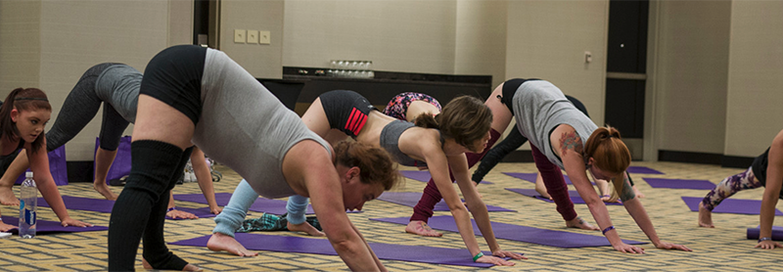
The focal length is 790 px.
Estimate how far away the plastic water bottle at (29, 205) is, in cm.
327.9
